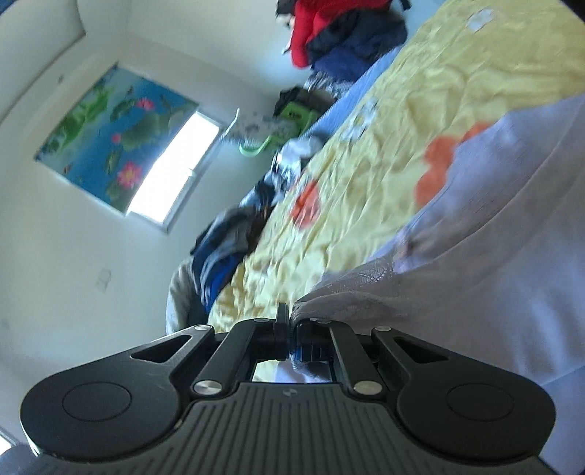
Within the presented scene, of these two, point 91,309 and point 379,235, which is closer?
point 379,235

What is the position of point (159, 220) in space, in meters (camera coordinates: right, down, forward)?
(-1.033, -0.189, 2.000)

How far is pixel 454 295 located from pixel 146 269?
6.936 feet

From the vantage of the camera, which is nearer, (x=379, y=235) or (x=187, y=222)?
(x=379, y=235)

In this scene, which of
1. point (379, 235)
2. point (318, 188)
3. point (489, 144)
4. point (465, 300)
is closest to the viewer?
point (465, 300)

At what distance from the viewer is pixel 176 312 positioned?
3.321 ft

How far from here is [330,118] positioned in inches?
25.18

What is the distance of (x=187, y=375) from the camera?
0.064m

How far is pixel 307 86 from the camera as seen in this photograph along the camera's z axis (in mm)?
1362

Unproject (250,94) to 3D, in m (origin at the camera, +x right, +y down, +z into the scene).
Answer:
(-0.384, -1.507, 2.440)

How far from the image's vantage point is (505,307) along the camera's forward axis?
0.326ft

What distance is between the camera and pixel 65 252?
63.32 inches

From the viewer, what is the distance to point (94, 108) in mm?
1784

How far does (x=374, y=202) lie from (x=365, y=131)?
7.09 inches

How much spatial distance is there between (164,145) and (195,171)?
0.367 meters

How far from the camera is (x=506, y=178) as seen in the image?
0.125m

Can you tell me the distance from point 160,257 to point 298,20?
72.83 inches

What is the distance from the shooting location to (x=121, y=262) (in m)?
1.800

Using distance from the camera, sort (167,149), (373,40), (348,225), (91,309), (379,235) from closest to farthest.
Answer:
(379,235) → (348,225) → (373,40) → (91,309) → (167,149)

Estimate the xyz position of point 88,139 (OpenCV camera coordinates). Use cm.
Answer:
(-172.7, -90.3, 174.8)

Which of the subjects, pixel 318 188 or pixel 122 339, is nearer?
pixel 318 188

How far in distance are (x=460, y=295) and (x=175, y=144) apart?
244.2 centimetres

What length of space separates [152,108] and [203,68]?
722mm
